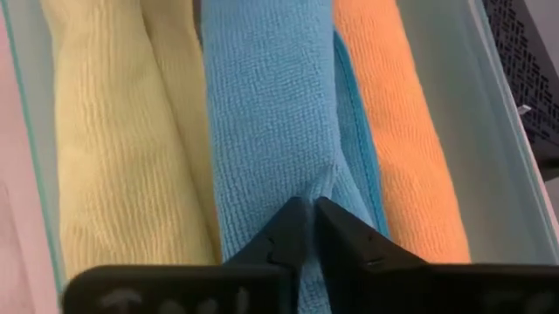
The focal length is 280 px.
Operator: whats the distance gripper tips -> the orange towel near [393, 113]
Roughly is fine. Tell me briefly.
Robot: Around 63 mm, I'd say.
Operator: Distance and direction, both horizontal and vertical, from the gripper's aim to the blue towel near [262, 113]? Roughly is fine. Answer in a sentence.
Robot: Translate 18 mm to the left and 34 mm up.
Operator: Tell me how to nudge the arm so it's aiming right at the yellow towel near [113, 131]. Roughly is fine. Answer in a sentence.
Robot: Move 71 mm to the left and 29 mm up.
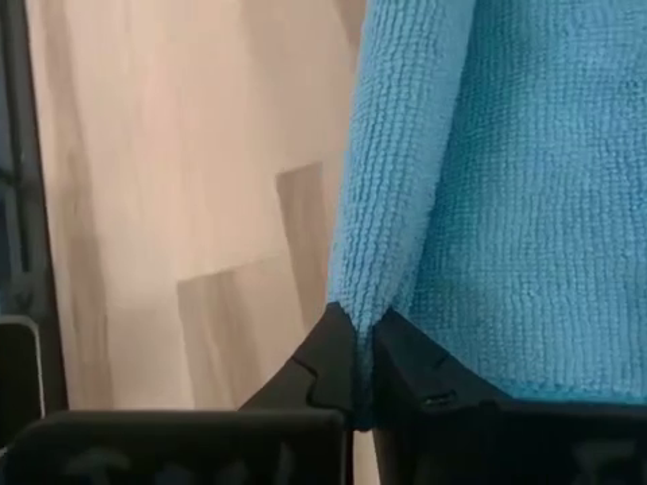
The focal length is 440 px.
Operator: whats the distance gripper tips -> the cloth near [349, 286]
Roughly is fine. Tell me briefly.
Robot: Around 11 mm, I'd say.
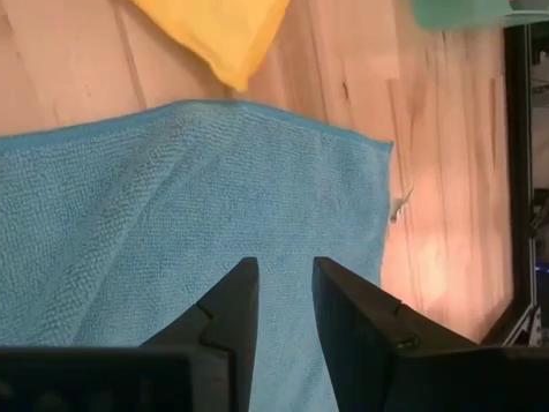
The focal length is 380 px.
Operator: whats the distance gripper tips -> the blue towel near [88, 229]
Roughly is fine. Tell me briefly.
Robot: Around 91 mm, I'd say.
